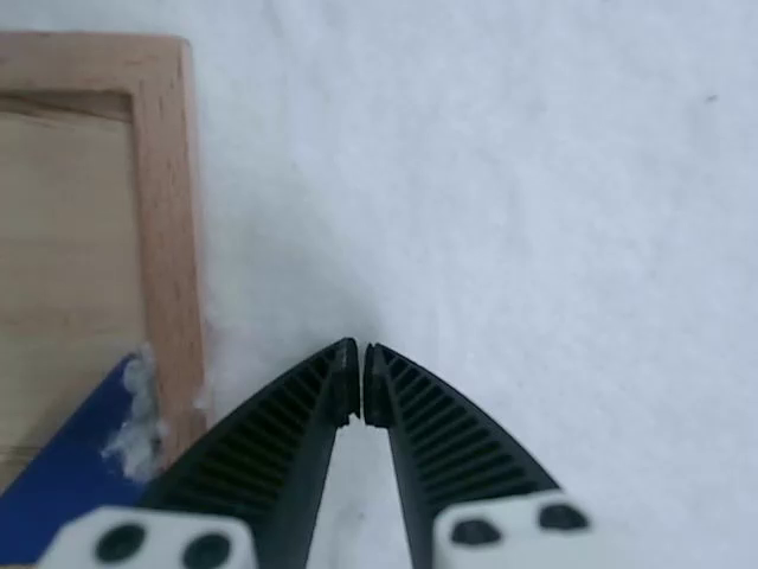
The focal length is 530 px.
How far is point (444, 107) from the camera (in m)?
0.11
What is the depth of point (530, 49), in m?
0.11
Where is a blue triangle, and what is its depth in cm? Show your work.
Pixel: (71, 473)
Edges: (45, 445), (110, 504)
Apparent size = √((110 - 45)² + (504 - 445)²) = 88 px
True size ≈ 1.8 cm
Depth = focal length · true size / apparent size = 530 · 1.8 / 88 = 10.8 cm
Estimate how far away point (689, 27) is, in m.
0.12
